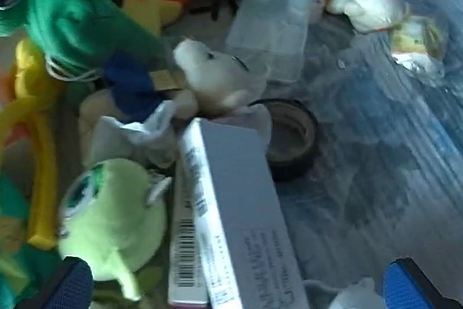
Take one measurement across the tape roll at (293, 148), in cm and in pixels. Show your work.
Real size ≈ 3.1 cm
Edges: (270, 141), (318, 131)
Apparent size = sqrt((318 - 270)^2 + (141 - 131)^2) = 49 px
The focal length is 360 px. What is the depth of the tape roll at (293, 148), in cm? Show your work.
Distance = focal length * real size / apparent size = 360 * 3.1 / 49 = 22.8 cm
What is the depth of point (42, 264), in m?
0.160
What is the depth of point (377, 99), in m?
0.265
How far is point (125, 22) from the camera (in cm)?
22.0
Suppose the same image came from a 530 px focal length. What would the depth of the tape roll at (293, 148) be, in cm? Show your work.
Distance = focal length * real size / apparent size = 530 * 3.1 / 49 = 33.5 cm
